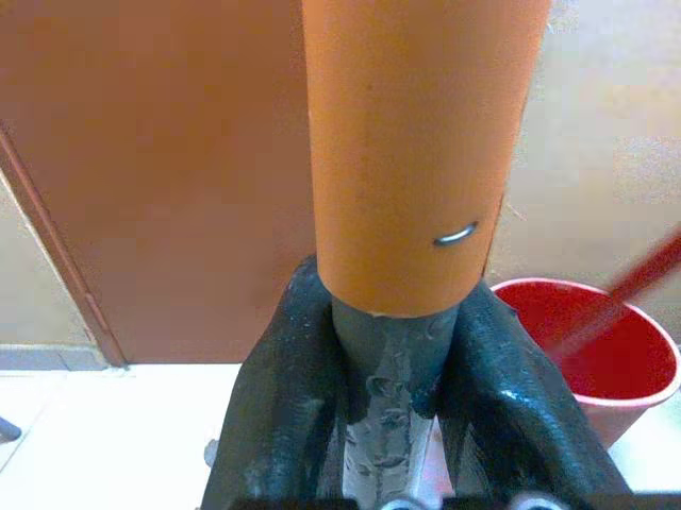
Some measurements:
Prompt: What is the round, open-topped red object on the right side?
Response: It looks like a red bucket or bin.

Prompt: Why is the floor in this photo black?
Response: The floor isn't black; it is white.

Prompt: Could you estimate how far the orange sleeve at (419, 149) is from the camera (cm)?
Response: 5.7 cm

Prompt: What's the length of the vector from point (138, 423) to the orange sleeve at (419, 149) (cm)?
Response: 101.3 cm

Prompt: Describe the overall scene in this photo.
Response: Black gripper fingers hold an upright pole with an orange covering in the middle of the view. Behind it are a brown door-like panel and a beige wall above a pale floor. A red container stands on the right, with a blurry red shape reaching over it.

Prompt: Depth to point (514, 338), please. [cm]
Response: 6.5 cm

